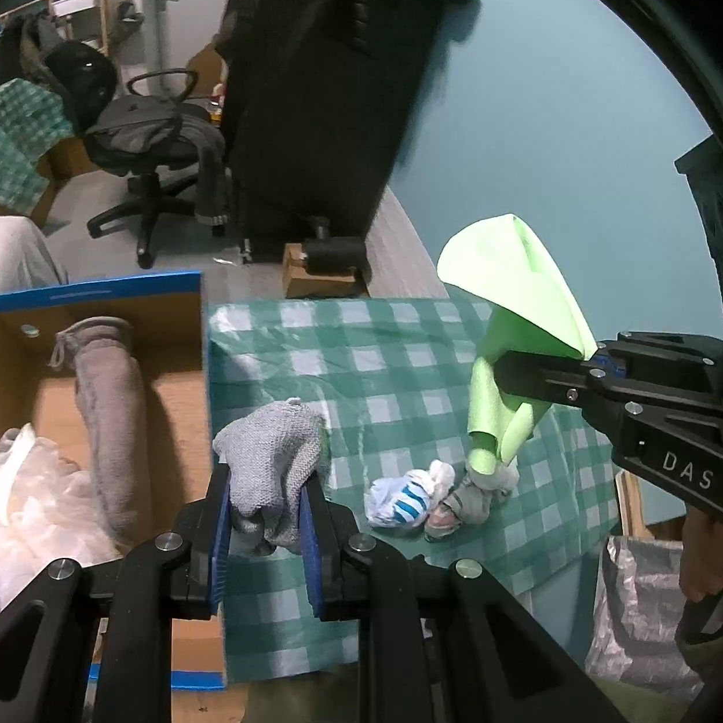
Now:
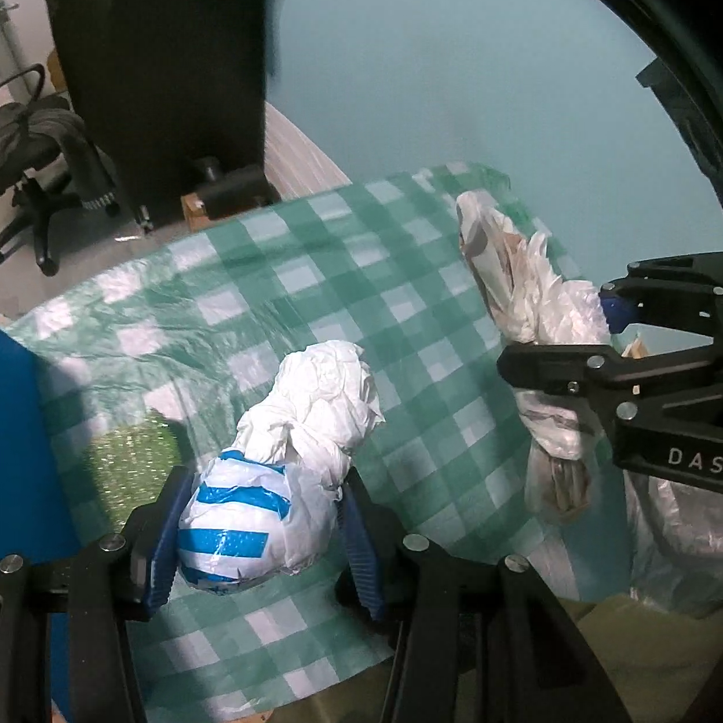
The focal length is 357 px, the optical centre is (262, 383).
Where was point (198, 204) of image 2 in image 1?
[302, 255]
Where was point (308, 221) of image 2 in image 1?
[431, 317]
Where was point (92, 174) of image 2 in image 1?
[216, 193]
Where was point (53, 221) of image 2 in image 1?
[161, 219]
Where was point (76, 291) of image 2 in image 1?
[257, 305]
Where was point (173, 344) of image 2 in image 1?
[330, 374]
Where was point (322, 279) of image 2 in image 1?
[434, 363]
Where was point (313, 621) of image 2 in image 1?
hidden
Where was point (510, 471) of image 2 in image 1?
[521, 528]
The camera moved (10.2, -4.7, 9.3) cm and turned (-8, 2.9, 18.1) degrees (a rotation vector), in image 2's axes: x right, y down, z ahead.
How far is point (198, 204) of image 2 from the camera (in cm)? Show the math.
Match in image 1: (302, 255)
Lens distortion: too large to triangulate
Depth ≈ 94.5 cm
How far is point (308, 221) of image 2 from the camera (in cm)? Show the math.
Match in image 1: (431, 317)
Lens distortion: too large to triangulate
Depth ≈ 28.9 cm
